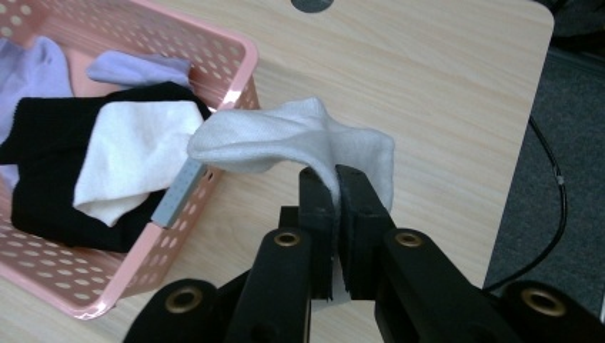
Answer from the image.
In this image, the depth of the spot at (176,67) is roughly twenty-eight centimetres.
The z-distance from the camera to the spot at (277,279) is six centimetres.
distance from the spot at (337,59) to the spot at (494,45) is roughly sixteen centimetres
